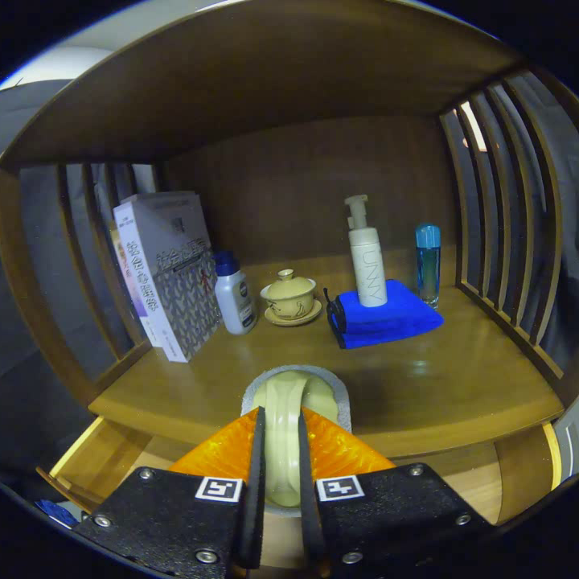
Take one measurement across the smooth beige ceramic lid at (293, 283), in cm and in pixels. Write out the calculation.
Real span ≈ 6.1 cm
Edges: (270, 285), (312, 282)
Apparent span = √((312 − 270)² + (285 − 282)²) = 42 px
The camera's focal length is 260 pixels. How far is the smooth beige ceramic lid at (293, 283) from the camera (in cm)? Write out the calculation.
Distance = focal length × real span ÷ apparent span = 260 × 6.1 ÷ 42 = 37.8 cm
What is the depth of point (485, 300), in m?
0.30
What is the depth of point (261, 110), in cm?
27.4
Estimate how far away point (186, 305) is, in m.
0.35
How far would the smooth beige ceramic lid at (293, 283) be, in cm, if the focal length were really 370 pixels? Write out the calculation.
Distance = focal length × real span ÷ apparent span = 370 × 6.1 ÷ 42 = 53.7 cm
